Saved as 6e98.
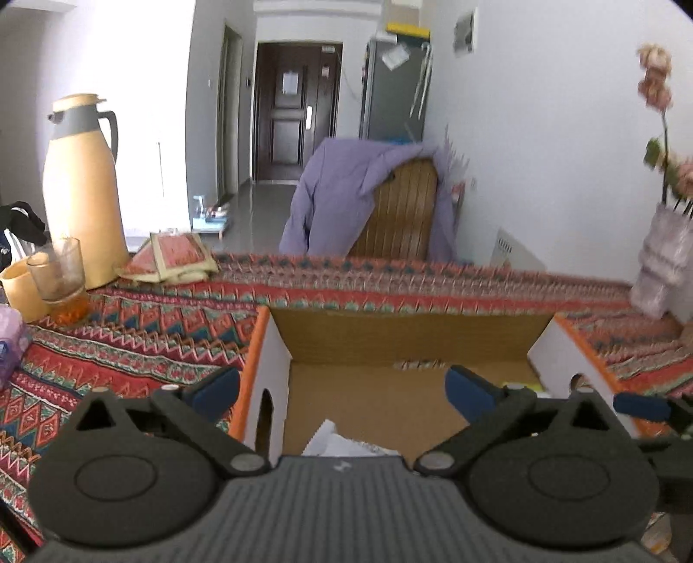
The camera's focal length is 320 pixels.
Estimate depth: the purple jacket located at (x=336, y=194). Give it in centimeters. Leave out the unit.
103.8

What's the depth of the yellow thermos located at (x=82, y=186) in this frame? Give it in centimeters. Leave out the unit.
34.5

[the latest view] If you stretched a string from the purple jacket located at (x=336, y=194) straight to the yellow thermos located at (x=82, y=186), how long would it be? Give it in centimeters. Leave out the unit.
79.8

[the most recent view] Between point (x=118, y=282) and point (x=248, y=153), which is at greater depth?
point (x=248, y=153)

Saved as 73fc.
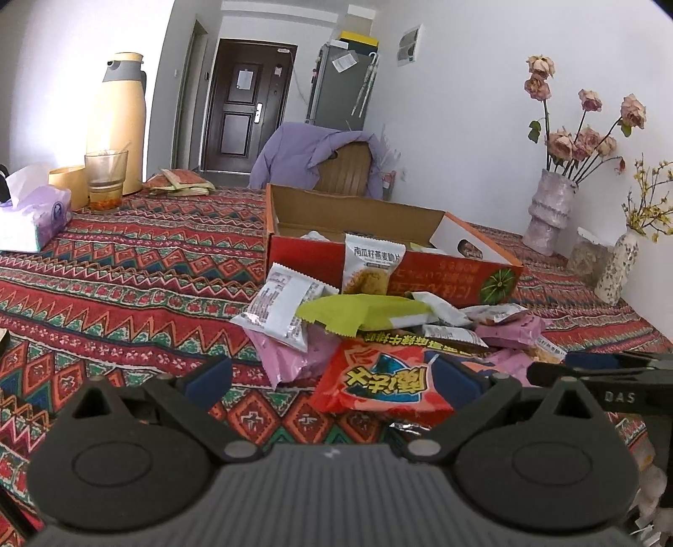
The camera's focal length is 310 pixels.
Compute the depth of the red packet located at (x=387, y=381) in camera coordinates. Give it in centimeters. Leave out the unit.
19.5

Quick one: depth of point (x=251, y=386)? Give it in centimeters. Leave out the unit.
21.1

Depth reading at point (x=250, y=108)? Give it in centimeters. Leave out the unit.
408.0

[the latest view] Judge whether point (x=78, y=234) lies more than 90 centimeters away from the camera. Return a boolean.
false

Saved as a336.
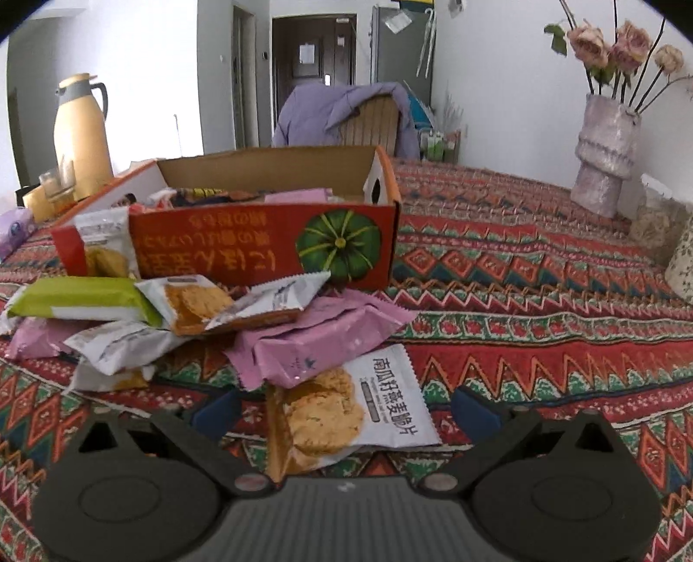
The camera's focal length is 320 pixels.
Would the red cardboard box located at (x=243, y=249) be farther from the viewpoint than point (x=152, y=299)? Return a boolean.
true

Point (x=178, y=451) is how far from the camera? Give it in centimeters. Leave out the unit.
6.4

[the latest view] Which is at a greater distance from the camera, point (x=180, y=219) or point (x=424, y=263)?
point (x=424, y=263)

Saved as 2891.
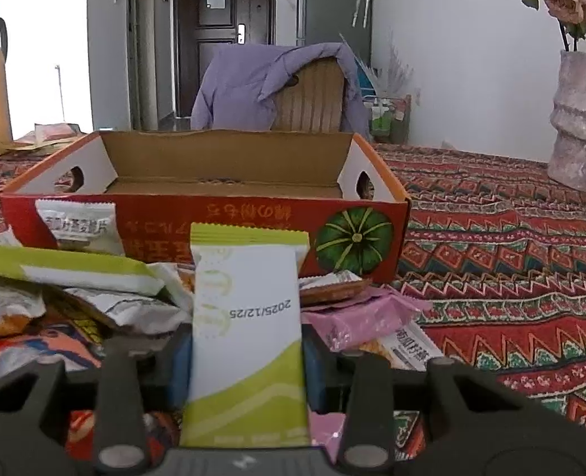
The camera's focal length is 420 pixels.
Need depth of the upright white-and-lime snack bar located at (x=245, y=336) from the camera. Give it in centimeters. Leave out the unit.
13.3

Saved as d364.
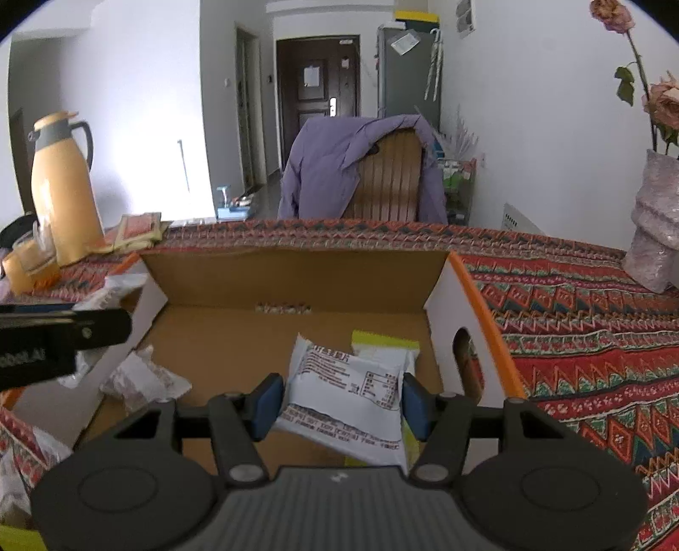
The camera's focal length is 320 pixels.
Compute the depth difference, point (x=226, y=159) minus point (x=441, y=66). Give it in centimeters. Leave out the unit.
61.0

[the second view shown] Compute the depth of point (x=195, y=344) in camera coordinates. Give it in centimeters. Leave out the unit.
23.2

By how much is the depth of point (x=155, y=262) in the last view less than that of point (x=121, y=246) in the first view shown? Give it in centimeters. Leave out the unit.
15.2

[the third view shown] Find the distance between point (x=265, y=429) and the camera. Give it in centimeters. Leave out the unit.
15.1

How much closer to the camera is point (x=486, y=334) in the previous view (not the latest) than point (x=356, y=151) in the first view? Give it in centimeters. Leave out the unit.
75.4

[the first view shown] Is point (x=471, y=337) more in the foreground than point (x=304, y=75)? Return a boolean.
true

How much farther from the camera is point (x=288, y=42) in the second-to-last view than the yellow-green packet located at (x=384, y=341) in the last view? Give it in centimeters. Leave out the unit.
414.4

